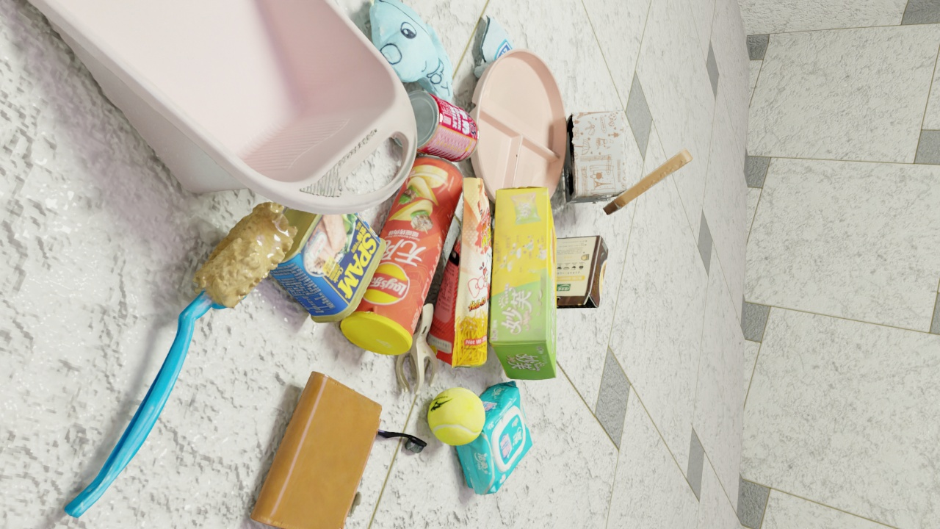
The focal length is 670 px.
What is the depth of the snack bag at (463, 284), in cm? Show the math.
Opposite edges: (465, 178), (456, 367)
Physical size ≈ 21.4 cm
Size in pixels = √((465 - 456)² + (367 - 178)²) = 189 px
Distance from the camera = focal length × physical size / size in pixels = 670 × 21.4 / 189 = 75.9 cm
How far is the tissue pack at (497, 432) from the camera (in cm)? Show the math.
Opposite edges: (516, 384), (468, 487)
Physical size ≈ 14.5 cm
Size in pixels = √((516 - 468)² + (487 - 384)²) = 114 px
Distance from the camera = focal length × physical size / size in pixels = 670 × 14.5 / 114 = 85.2 cm
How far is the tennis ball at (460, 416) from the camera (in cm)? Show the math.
Opposite edges: (426, 416), (486, 416)
Physical size ≈ 6.8 cm
Size in pixels = 486 - 426 = 60 px
Distance from the camera = focal length × physical size / size in pixels = 670 × 6.8 / 60 = 75.9 cm
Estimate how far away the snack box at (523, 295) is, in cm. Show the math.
Opposite edges: (523, 188), (522, 379)
Physical size ≈ 24.7 cm
Size in pixels = √((523 - 522)² + (379 - 188)²) = 191 px
Distance from the camera = focal length × physical size / size in pixels = 670 × 24.7 / 191 = 86.6 cm
